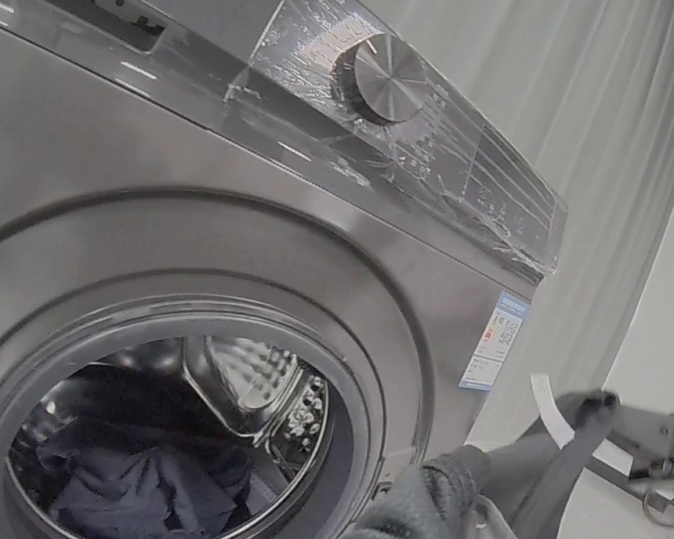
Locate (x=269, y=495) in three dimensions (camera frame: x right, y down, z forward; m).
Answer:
(-0.102, 0.302, 0.515)

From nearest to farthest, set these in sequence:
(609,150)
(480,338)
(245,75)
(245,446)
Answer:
(245,75) → (480,338) → (245,446) → (609,150)

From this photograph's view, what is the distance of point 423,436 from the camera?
0.40 metres

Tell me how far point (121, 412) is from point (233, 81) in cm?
48.4

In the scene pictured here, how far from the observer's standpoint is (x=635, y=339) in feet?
6.50

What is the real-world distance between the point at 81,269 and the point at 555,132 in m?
1.32

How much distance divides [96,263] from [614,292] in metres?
2.18

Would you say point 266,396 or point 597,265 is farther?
point 597,265

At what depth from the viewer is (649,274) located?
6.596 feet

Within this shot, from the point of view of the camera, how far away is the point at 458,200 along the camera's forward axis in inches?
12.10

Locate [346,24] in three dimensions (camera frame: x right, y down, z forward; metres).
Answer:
(0.000, -0.153, 0.235)

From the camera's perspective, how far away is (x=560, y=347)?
1580mm

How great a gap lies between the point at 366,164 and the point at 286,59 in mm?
83

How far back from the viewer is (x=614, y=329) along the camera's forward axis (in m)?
1.91

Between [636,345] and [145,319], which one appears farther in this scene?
[636,345]

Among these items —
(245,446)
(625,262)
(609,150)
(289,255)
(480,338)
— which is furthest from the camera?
(625,262)

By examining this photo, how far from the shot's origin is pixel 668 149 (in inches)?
67.64

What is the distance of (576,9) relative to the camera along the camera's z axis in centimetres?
103.0

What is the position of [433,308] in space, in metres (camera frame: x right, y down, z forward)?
(0.083, 0.034, 0.344)

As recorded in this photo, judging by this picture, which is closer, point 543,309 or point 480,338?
point 480,338

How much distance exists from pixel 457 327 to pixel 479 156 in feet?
0.52

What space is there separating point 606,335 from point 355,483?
209.0cm

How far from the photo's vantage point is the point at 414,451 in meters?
0.40
